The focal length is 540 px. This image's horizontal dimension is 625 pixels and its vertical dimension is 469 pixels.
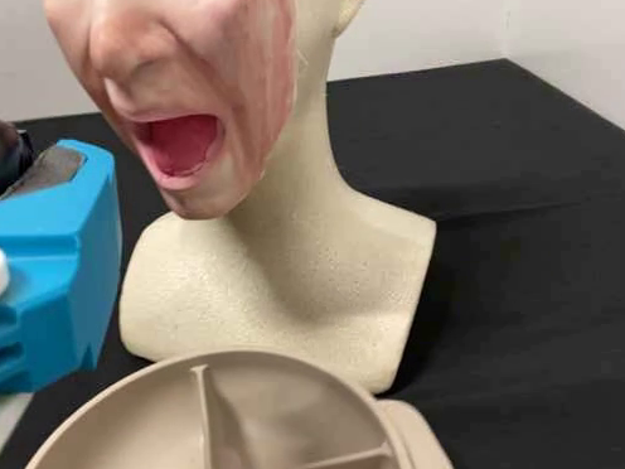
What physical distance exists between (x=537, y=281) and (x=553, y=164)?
19.6 centimetres

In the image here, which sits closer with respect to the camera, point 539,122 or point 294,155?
point 294,155

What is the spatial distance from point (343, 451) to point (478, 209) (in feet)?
0.95

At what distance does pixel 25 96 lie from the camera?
90.5 centimetres

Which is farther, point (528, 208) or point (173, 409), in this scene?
point (528, 208)

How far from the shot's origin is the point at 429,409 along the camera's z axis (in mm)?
308

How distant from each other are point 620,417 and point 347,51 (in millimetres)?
721

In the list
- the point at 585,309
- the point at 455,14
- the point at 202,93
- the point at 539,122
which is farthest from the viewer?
the point at 455,14

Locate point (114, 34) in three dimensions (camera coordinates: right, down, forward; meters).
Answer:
(-0.075, -0.075, 0.205)

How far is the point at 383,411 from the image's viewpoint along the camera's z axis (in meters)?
0.25

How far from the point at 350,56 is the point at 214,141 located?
2.274ft

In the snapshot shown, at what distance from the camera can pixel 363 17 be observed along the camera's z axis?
2.830ft

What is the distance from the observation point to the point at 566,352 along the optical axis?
33.4 cm

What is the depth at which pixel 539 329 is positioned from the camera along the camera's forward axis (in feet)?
1.16

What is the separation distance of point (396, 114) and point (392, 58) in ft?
0.66

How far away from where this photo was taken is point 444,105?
0.74 m

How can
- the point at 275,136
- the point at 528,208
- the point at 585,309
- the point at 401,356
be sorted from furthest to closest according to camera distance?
the point at 528,208
the point at 585,309
the point at 401,356
the point at 275,136

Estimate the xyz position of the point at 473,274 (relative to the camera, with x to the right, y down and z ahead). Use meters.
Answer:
(0.120, 0.030, 0.412)

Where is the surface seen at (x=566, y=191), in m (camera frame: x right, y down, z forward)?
(0.225, -0.038, 0.500)

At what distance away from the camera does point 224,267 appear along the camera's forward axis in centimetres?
34.5

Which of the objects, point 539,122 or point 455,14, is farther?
point 455,14

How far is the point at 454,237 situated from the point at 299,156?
198 millimetres

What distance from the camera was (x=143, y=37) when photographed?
209 mm
